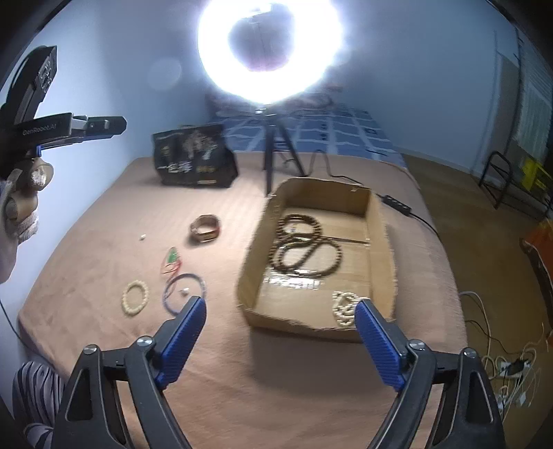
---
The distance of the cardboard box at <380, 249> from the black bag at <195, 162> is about 45 centimetres.
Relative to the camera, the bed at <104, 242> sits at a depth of 38 centimetres.
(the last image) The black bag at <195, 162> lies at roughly 47 centimetres from the camera.
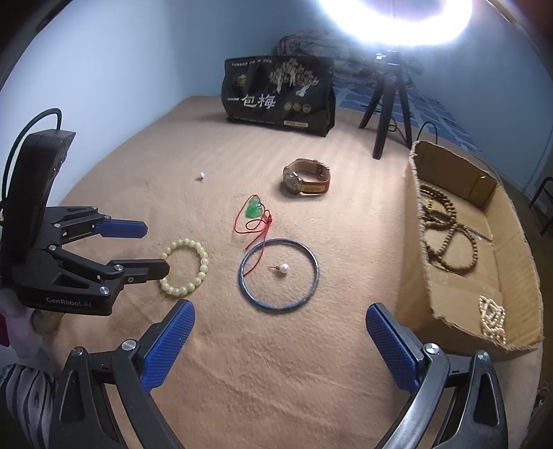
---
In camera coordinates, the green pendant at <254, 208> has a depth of 24 centimetres.
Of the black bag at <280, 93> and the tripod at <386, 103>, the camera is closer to the tripod.
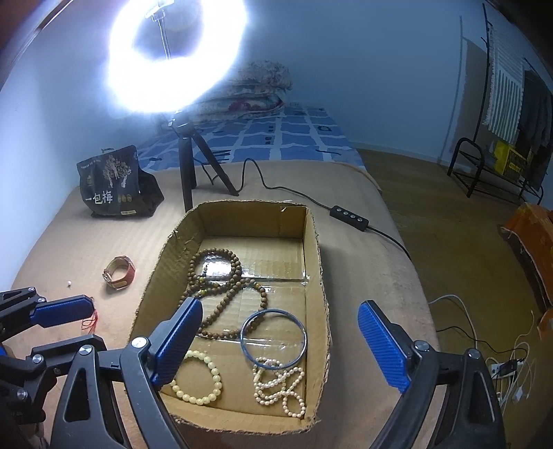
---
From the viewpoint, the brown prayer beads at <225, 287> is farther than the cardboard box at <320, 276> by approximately 5 centimetres.
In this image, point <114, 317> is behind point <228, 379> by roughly 4 centimetres.
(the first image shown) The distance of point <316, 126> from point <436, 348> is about 95 centimetres.
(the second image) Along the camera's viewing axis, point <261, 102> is 36 centimetres out.
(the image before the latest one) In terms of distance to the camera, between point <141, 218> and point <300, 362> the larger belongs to point <141, 218>.
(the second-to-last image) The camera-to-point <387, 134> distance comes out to 38 centimetres.
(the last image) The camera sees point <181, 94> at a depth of 25 centimetres.
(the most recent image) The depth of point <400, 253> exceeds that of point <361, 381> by 13 centimetres.
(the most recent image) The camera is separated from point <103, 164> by 32 centimetres.
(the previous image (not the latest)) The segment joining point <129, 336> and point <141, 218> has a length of 16 centimetres.
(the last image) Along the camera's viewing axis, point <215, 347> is 20 centimetres out.
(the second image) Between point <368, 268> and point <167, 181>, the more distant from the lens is point <167, 181>.
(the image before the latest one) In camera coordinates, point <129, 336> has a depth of 15 centimetres.
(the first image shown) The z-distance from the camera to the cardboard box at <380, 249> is 28 centimetres.
